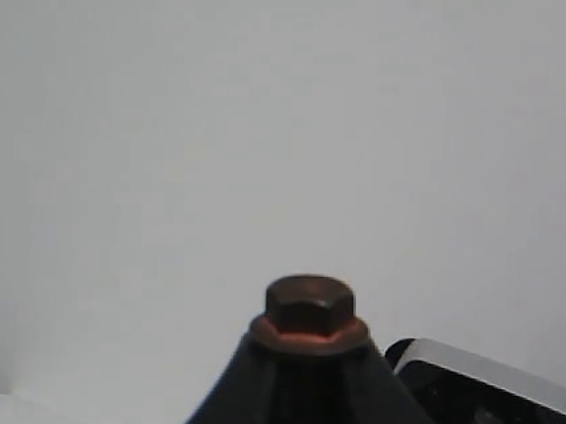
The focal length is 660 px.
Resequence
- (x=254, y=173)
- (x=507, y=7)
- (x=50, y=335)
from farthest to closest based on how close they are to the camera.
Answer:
(x=50, y=335), (x=254, y=173), (x=507, y=7)

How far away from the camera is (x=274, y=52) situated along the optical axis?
673 millimetres

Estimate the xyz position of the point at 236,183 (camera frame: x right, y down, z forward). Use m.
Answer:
(-0.051, -0.030, 0.713)

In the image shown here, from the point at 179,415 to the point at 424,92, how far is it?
461mm

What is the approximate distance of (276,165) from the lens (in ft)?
2.279

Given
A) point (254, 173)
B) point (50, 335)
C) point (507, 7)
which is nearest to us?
point (507, 7)

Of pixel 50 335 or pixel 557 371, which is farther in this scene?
pixel 50 335

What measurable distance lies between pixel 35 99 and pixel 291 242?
13.57 inches

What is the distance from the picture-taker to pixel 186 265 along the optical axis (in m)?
0.747

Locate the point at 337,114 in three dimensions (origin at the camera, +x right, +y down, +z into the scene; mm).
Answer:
(56, -99, 664)

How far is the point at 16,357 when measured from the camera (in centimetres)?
83.7

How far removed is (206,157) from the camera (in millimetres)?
718

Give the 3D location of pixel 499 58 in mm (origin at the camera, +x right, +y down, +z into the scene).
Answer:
(200, -142, 606)

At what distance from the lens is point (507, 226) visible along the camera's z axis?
0.633 metres

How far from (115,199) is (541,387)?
0.607 metres

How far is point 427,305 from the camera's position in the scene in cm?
67.0

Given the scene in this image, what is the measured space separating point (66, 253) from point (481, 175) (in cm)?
48.2

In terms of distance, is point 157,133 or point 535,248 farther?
point 157,133

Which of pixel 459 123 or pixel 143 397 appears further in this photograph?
pixel 143 397

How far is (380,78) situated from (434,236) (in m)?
0.165

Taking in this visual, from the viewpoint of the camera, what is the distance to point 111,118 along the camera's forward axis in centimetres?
74.7

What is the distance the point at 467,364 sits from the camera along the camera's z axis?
0.236m
